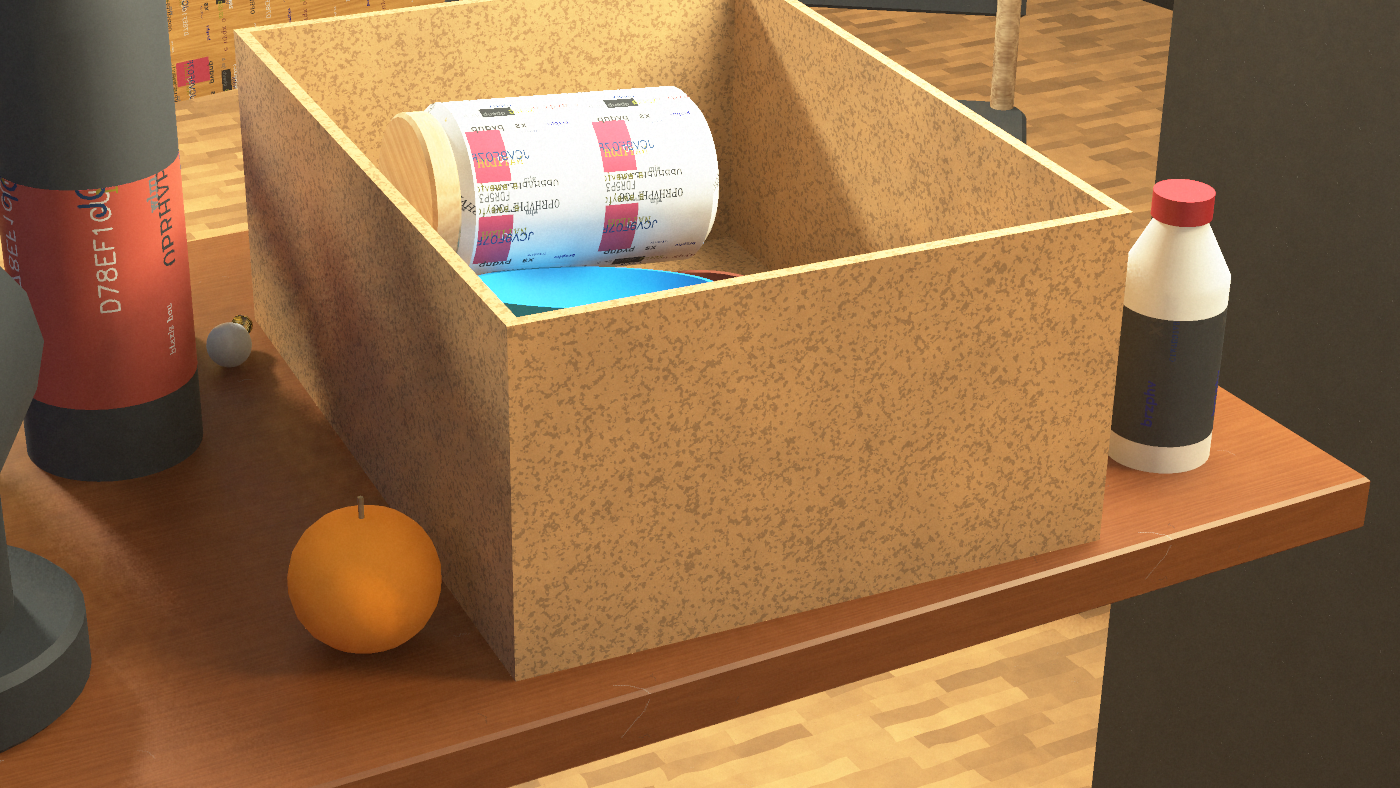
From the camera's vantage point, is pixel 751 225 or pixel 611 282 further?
pixel 751 225

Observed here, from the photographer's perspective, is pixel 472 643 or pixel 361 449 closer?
pixel 472 643

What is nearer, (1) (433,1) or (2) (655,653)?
(2) (655,653)

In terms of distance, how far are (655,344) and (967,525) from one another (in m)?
0.202

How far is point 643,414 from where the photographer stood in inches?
41.08

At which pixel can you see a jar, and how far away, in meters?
(559,177), 1.205 meters

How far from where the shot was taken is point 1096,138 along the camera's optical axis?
4146 millimetres

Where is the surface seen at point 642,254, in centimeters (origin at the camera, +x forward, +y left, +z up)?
(125.1, 2.9, 7.0)

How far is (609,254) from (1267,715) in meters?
0.866

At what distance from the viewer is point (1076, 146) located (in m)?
4.112

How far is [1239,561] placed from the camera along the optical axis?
1225 mm

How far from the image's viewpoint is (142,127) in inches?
45.65

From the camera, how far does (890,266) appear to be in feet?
3.499

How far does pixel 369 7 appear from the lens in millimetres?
4410

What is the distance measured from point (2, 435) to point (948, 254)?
1.322ft

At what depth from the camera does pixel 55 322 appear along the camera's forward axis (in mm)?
1188

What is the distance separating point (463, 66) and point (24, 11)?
309mm

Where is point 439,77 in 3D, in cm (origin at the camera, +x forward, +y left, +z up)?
(137.4, 14.4, 17.5)
